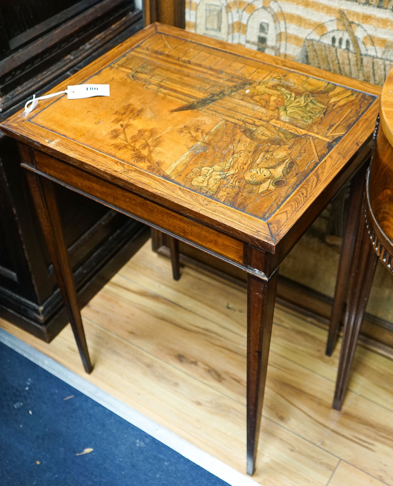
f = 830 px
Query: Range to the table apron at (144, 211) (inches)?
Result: 57.9 inches
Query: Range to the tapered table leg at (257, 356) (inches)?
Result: 59.2 inches
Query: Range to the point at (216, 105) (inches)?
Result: 60.8 inches
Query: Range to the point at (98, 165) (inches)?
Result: 56.4 inches
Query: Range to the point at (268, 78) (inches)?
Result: 63.4 inches
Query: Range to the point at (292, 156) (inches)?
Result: 56.5 inches
